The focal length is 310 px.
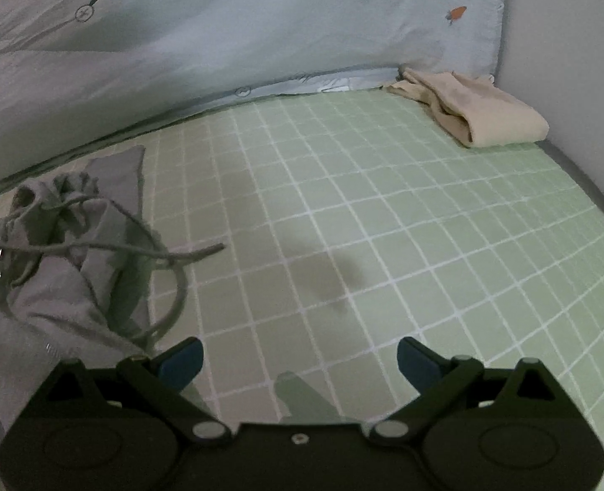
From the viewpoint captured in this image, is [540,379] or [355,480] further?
[540,379]

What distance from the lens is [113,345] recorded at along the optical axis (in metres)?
0.174

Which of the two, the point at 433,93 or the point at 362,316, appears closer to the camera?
the point at 362,316

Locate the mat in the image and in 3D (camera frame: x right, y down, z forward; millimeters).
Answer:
[422, 245], at (107, -1, 264)

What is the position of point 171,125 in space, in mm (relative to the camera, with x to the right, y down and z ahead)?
(-200, -187, 427)

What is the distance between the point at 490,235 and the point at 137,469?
321 mm

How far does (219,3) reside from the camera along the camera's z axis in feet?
1.039

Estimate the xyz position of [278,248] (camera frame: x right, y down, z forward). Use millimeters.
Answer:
(-20, 2, 265)

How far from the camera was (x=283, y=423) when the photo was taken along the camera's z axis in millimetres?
173

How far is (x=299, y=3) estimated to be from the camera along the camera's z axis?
348 millimetres

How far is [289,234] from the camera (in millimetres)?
275

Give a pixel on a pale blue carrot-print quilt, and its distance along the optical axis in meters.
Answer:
[234, 36], 0.362 meters

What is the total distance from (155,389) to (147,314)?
0.182 m

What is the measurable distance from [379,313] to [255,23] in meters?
0.407

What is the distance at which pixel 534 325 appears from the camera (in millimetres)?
205

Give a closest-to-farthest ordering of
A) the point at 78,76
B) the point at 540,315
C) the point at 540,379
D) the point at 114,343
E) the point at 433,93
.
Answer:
the point at 540,379 → the point at 114,343 → the point at 540,315 → the point at 78,76 → the point at 433,93

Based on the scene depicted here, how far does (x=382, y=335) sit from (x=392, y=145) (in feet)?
0.834

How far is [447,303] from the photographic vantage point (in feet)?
0.740

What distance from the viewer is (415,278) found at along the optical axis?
0.793ft

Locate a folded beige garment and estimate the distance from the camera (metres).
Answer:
(481, 111), 0.359 metres
